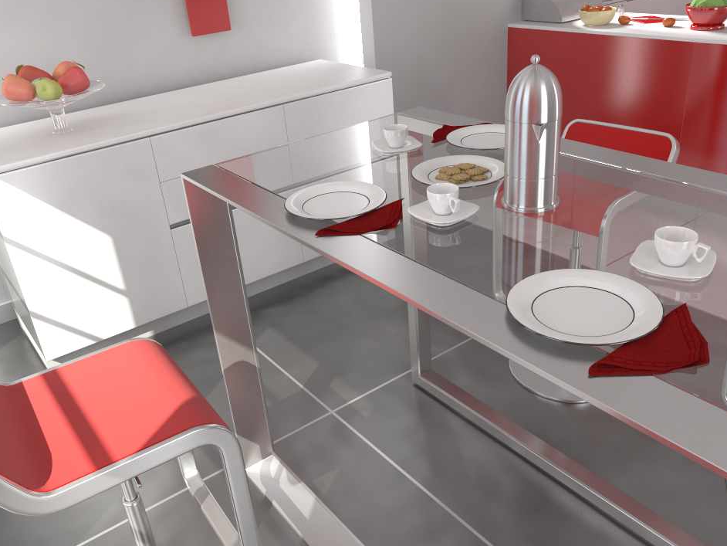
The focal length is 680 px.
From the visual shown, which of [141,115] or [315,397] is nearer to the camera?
[315,397]

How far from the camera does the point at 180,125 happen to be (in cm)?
268

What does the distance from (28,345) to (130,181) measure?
36.9 inches

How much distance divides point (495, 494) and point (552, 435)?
1.07 ft

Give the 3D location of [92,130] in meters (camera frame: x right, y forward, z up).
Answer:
(-1.07, 2.69, 0.56)

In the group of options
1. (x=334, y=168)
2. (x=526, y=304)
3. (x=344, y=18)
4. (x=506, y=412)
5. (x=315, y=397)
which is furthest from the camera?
(x=344, y=18)

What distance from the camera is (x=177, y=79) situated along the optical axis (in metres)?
3.31

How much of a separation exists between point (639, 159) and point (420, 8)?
8.42ft

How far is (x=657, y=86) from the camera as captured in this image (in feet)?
11.8

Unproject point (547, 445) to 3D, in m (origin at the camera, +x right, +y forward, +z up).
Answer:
(0.58, 2.16, -0.54)

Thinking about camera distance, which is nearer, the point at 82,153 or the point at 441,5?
the point at 82,153

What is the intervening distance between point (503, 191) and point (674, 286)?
0.48m

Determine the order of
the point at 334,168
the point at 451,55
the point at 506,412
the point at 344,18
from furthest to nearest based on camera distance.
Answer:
the point at 451,55
the point at 344,18
the point at 506,412
the point at 334,168

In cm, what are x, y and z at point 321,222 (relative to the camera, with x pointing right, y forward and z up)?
(-8, 137, 10)

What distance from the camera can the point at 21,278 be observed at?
251 centimetres

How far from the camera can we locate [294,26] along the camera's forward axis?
3.59 metres

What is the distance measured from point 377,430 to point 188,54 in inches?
81.7

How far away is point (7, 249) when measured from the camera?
2453mm

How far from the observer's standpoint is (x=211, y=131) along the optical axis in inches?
109

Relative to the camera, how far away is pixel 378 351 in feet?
8.95

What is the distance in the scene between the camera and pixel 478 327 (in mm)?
980

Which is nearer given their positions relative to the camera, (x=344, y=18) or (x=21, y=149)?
(x=21, y=149)

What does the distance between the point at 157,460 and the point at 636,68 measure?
3.35 meters
